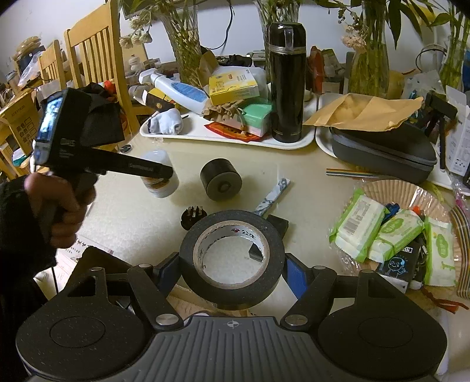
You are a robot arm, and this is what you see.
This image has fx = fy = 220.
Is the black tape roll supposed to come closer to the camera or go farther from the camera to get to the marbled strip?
farther
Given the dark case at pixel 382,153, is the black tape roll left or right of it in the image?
left
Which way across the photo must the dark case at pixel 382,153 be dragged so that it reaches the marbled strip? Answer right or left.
left
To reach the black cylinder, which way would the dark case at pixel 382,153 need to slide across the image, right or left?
left
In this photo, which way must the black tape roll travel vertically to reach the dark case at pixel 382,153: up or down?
up
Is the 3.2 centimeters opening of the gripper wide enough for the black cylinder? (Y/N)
N
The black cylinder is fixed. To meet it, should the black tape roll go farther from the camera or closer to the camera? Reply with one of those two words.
farther
